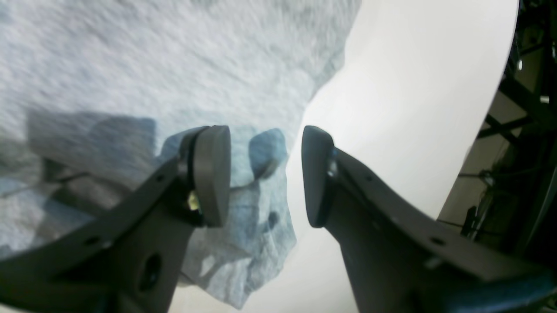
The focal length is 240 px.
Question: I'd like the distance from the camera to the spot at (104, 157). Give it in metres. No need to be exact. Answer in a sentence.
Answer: The range from the camera to the spot at (104, 157) is 0.12 m.

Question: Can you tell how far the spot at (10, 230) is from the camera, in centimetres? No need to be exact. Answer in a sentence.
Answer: The range from the camera to the spot at (10, 230) is 11 cm.

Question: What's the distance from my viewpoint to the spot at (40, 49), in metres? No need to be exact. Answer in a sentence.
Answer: Relative to the camera, the spot at (40, 49) sits at a depth of 0.10 m.

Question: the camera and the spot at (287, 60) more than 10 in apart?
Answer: No

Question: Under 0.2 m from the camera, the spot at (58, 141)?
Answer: Yes

